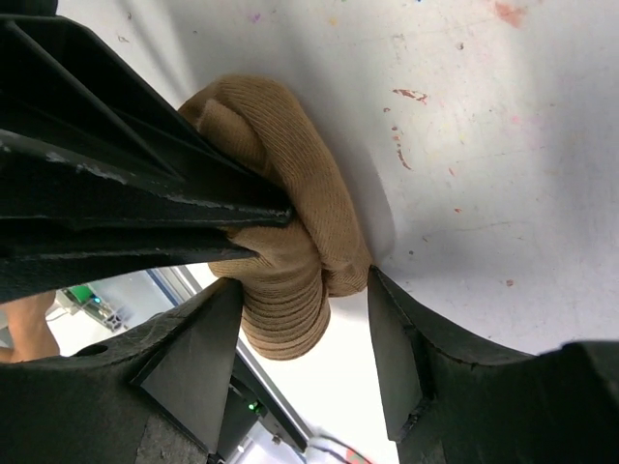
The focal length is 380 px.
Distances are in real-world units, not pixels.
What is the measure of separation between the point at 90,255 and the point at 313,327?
8.7 cm

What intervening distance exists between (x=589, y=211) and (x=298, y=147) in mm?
74

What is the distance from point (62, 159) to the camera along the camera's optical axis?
0.066 meters

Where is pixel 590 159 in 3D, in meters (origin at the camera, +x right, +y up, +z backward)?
(0.057, 0.015, -0.079)

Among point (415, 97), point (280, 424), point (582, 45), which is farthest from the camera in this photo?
point (280, 424)

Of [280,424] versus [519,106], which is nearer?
[519,106]

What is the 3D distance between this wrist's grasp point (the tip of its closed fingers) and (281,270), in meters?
0.025

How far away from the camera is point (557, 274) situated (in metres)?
0.101

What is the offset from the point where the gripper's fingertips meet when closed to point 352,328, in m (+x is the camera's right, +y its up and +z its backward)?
(0.023, -0.030, -0.041)

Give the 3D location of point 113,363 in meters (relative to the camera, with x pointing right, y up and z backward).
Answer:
(-0.033, -0.022, -0.062)

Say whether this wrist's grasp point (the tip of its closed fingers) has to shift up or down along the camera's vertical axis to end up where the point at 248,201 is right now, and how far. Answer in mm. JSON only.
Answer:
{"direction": "up", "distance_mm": 27}

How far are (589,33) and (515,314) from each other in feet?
0.268

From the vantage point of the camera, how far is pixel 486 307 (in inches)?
4.91

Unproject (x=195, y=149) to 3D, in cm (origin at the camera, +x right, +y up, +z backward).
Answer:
(-3.6, 2.4, -11.4)

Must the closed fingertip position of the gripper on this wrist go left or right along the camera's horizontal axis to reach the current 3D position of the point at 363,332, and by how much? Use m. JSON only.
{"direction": "right", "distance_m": 0.028}

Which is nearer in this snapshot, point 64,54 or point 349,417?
point 64,54

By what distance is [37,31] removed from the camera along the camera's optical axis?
8.9 cm

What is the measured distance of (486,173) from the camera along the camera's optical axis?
95mm

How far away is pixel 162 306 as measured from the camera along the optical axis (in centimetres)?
40.7

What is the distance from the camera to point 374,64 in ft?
0.311

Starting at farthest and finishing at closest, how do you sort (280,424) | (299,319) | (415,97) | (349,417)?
1. (280,424)
2. (349,417)
3. (299,319)
4. (415,97)

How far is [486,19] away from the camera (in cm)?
7.5

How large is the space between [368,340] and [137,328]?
0.123m

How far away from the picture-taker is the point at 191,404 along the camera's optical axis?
89 millimetres

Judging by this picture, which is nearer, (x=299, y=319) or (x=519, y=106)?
(x=519, y=106)

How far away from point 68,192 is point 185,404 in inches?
2.03
